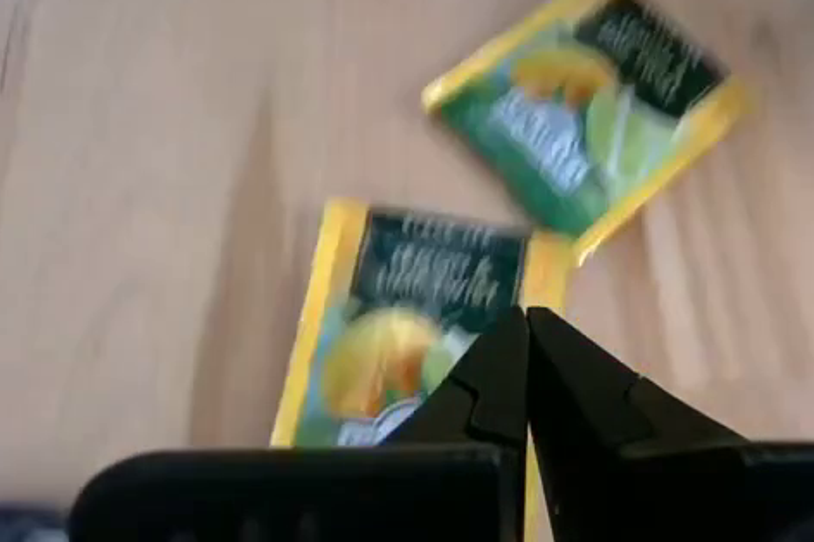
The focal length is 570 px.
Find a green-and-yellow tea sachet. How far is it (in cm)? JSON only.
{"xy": [590, 100], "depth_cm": 16.1}
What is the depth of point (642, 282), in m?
0.150
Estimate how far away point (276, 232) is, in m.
0.150
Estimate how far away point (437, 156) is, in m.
0.158
